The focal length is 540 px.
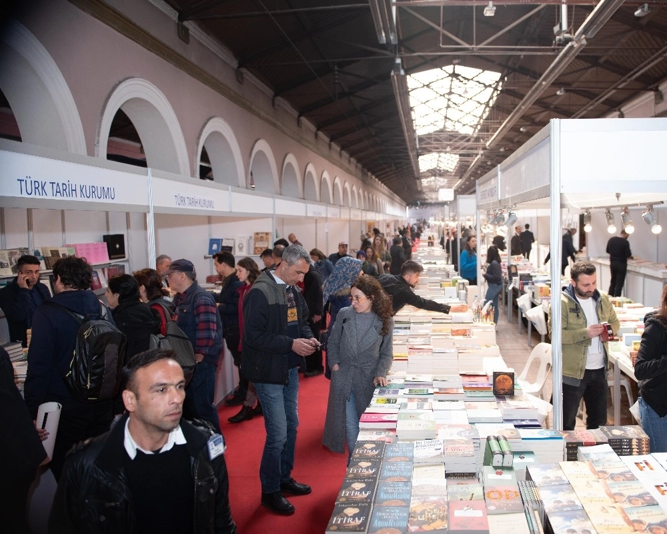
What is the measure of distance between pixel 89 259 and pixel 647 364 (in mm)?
5757

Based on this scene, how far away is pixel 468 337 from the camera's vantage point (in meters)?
4.16

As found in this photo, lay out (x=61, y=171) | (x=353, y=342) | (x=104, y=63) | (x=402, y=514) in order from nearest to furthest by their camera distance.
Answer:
(x=402, y=514), (x=61, y=171), (x=353, y=342), (x=104, y=63)

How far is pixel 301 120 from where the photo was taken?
43.2ft

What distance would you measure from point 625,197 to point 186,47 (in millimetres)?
5227

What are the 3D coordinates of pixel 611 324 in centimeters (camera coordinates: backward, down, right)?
(-362, 38, 185)

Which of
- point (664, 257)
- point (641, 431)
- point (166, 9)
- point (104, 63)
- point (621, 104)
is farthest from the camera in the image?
point (621, 104)

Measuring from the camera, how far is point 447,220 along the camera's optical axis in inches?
677

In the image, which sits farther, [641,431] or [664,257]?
[664,257]

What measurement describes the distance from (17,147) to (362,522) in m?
2.20

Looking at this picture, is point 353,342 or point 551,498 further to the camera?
point 353,342

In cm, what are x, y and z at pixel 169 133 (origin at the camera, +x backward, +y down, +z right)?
(-632, -156, -191)

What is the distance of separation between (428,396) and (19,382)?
8.71 feet

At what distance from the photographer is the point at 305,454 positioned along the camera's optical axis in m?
4.25

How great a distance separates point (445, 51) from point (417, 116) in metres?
6.49

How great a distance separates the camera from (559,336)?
2791 millimetres

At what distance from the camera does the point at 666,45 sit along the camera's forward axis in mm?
7656

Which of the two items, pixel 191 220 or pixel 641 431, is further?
pixel 191 220

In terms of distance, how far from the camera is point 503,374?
305cm

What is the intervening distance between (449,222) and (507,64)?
766 centimetres

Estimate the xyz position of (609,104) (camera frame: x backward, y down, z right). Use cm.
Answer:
(-1291, -386, 657)

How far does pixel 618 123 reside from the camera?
2.50 meters

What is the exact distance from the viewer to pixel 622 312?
6.05m
